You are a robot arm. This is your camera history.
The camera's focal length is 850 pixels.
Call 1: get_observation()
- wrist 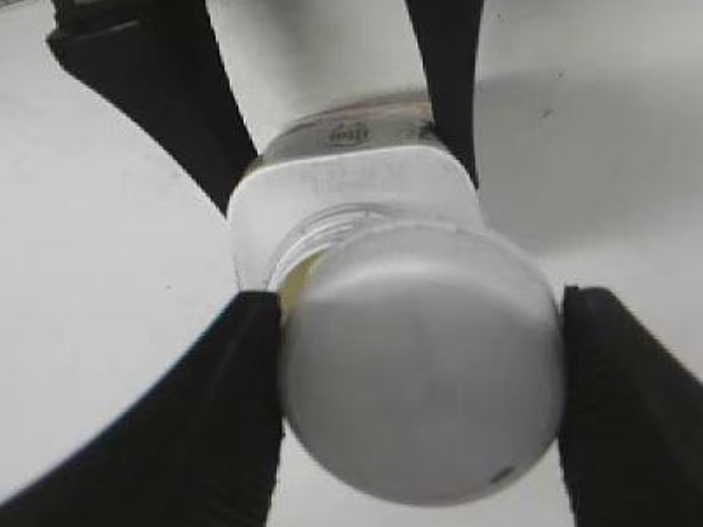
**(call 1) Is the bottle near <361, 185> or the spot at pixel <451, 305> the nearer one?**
the spot at pixel <451, 305>

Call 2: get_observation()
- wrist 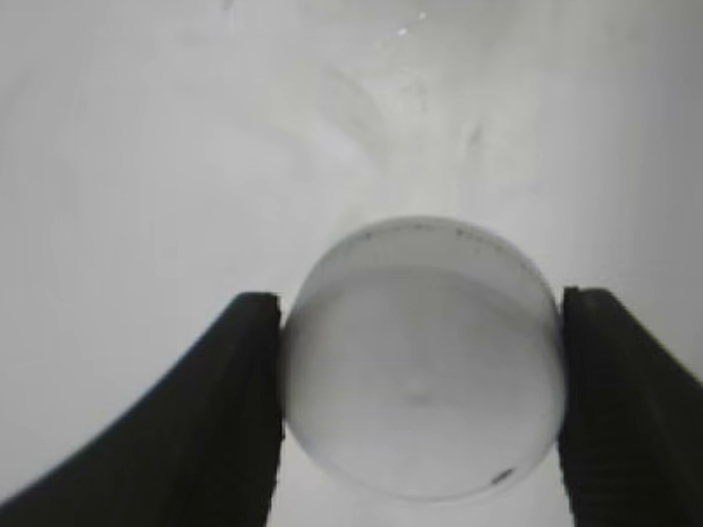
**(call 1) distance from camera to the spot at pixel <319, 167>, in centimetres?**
18.6 centimetres

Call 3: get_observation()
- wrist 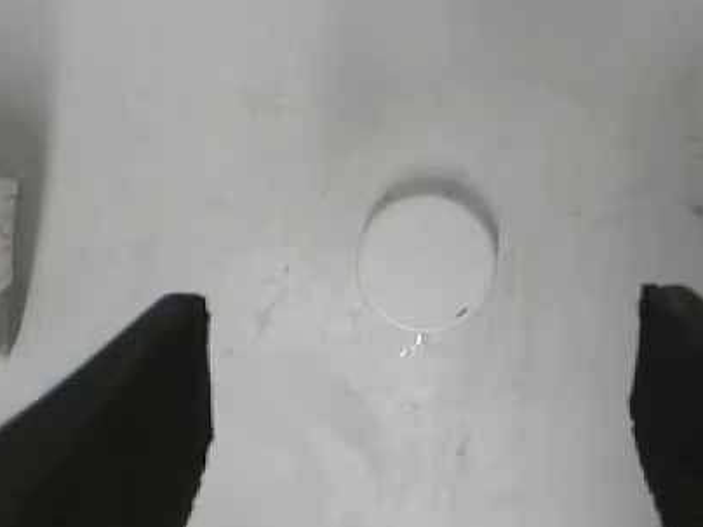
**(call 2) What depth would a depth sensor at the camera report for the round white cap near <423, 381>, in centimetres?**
11.3 centimetres

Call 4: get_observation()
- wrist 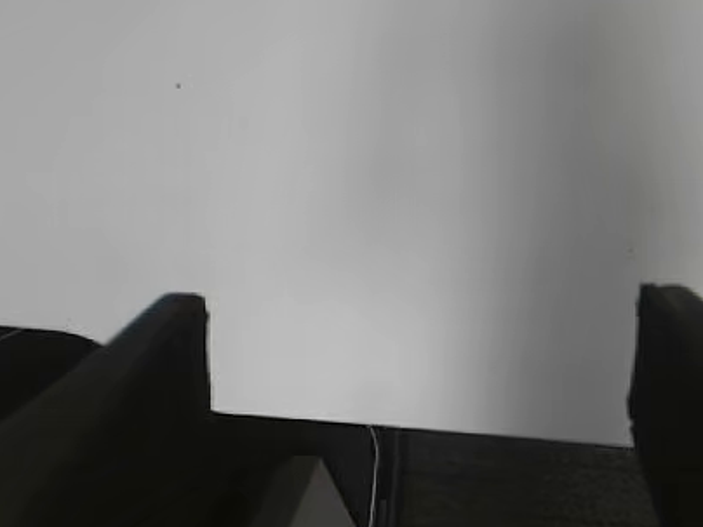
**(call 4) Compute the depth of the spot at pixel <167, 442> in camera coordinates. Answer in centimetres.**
10.8 centimetres

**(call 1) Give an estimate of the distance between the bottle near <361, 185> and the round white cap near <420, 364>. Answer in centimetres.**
8.0 centimetres

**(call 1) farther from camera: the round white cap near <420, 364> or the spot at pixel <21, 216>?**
the spot at pixel <21, 216>

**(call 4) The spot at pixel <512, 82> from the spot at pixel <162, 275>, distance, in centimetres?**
14.3 centimetres

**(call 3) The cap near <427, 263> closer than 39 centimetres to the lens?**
yes

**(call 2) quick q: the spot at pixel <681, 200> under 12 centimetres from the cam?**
no

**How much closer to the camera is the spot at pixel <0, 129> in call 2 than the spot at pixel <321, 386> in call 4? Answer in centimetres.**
10.2 centimetres

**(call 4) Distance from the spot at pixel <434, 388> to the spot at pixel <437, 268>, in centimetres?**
4.3 centimetres

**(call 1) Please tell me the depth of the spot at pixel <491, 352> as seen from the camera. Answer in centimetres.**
11.2 centimetres

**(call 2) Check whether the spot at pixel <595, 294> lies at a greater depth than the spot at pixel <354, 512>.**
no

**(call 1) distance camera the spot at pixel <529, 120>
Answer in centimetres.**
26.7 centimetres

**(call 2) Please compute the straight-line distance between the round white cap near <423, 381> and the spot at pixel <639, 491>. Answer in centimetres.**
3.5 centimetres

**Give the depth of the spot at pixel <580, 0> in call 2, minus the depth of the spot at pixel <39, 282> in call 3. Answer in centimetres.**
-7.7 centimetres

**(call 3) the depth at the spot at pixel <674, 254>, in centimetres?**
22.8 centimetres

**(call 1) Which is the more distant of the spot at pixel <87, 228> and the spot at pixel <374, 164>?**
the spot at pixel <87, 228>

